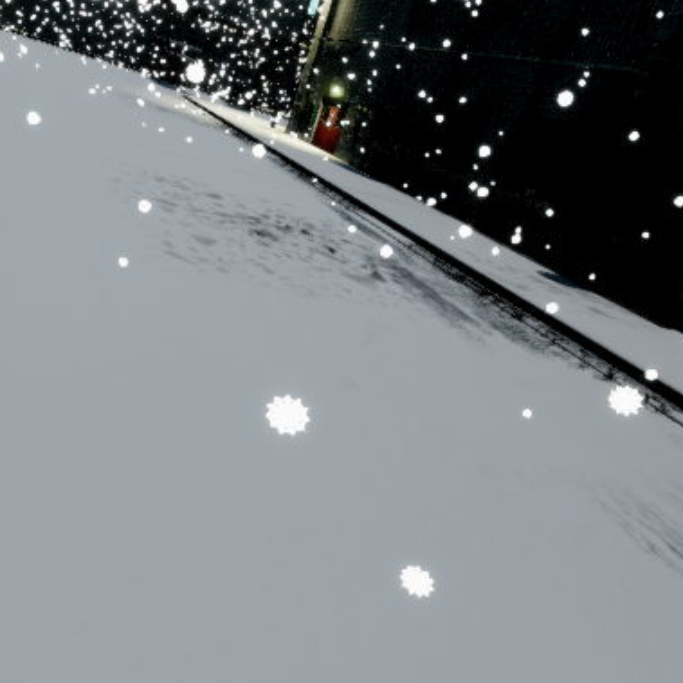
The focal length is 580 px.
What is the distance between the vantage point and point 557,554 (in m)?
4.18

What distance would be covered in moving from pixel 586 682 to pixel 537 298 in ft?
28.6

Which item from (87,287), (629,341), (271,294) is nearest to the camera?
(87,287)

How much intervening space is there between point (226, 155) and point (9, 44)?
23.3 metres

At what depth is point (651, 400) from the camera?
8.26m

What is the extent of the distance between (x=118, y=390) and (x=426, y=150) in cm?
1925

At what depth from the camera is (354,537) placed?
350cm

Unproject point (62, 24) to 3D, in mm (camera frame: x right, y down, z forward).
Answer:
(-22988, -26120, 44697)

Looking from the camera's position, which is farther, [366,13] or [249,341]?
[366,13]

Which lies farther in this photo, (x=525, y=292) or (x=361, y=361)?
(x=525, y=292)

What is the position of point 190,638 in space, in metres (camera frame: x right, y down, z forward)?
(-0.67, 1.31, 2.50)

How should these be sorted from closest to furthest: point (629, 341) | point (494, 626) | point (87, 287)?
point (494, 626) < point (87, 287) < point (629, 341)

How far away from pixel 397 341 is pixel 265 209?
19.0 ft

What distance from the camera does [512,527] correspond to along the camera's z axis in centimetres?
429

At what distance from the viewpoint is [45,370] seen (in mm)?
3862

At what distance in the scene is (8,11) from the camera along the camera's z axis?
1665 inches

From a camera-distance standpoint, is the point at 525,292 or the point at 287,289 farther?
the point at 525,292

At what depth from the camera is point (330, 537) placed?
3.43m

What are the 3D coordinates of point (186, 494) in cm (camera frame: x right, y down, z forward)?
(-91, 89, 328)

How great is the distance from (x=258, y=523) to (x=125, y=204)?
6.70m

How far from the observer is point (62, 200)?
756 cm

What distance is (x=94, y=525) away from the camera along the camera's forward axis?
283cm

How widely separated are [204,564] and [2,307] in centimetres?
293
